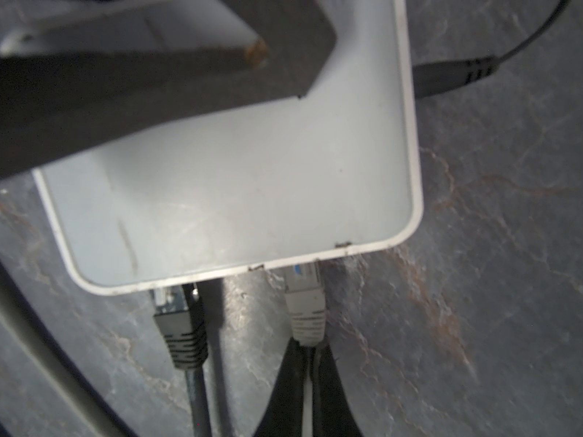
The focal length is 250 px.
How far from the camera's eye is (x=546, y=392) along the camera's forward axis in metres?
0.096

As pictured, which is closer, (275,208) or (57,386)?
(275,208)

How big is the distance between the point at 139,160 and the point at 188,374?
2.96 inches

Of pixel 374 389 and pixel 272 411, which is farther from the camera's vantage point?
pixel 374 389

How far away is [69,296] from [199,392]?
6.3cm

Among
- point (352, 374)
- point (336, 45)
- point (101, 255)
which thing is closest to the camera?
point (336, 45)

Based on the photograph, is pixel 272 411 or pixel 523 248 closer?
pixel 272 411

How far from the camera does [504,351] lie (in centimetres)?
9.4

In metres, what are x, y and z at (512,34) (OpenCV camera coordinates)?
(0.070, -0.054, 0.072)

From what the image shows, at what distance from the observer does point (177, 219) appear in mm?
72

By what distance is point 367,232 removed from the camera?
0.067m

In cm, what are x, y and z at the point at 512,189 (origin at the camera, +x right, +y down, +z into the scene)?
(7.7, -0.9, 8.1)

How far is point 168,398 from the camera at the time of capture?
4.36 inches

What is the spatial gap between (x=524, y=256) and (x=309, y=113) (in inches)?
3.63

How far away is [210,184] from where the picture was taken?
0.225 ft

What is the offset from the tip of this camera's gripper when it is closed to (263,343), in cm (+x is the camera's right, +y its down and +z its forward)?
(-1.5, 0.0, 0.6)

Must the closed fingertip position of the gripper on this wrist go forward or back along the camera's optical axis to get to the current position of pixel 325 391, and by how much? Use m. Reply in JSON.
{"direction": "back", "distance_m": 0.028}

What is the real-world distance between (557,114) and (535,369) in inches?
3.59

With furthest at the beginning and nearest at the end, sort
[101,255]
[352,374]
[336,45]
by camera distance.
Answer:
[352,374]
[101,255]
[336,45]

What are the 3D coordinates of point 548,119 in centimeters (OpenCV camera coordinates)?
(8.5, -3.1, 7.6)

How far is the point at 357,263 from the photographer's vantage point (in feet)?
0.300

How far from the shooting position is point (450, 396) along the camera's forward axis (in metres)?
0.100

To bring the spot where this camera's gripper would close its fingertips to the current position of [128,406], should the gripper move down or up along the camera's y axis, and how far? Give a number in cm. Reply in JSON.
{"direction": "down", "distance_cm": 2.9}

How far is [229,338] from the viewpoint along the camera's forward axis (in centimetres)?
10.2

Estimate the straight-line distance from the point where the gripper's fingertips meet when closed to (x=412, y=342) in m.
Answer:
0.044

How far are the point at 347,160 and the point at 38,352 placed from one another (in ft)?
0.471
